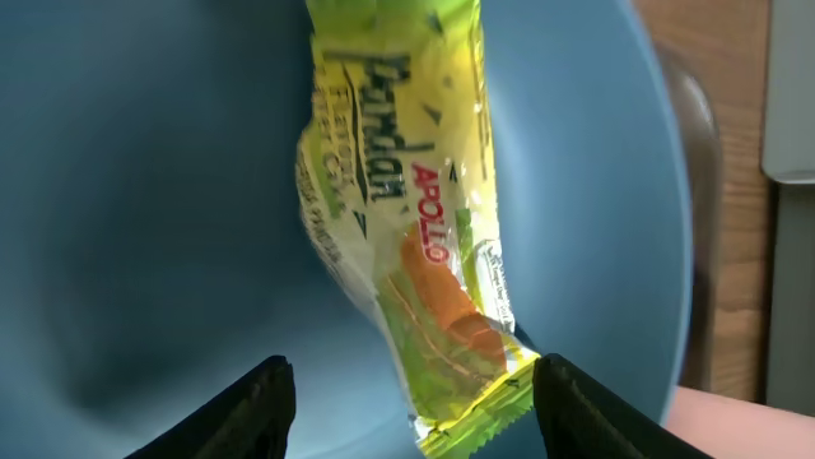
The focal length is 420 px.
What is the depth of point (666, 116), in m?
0.113
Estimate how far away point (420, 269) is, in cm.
9.6
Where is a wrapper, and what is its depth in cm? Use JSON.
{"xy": [395, 148], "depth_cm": 9.3}
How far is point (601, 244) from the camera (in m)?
0.128
